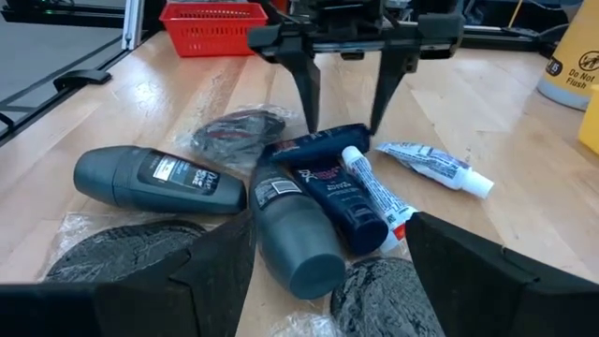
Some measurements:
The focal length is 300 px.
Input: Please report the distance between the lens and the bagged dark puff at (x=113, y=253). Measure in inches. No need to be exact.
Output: 7
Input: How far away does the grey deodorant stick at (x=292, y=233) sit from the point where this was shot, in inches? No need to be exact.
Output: 6
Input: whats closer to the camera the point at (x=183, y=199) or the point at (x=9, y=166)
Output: point at (x=183, y=199)
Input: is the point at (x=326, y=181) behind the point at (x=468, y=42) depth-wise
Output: No.
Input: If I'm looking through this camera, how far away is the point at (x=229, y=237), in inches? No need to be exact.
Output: 3
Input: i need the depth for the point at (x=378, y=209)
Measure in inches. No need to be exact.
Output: 8
